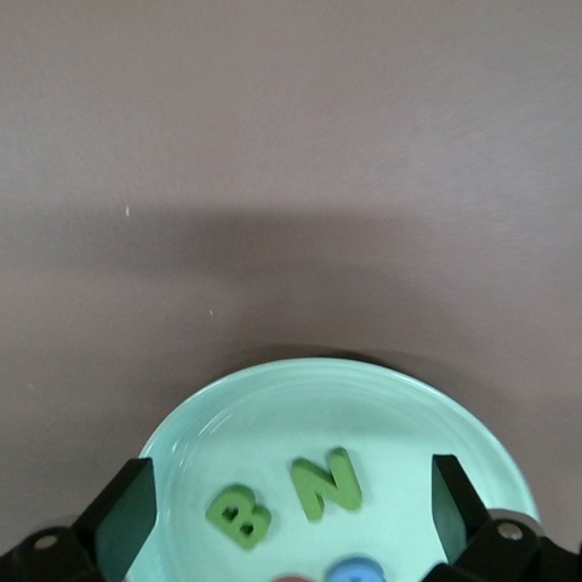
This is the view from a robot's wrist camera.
Is the separation between the mint green plate near (268, 415) and the tool tip below 10 centimetres? True or false?
=> true
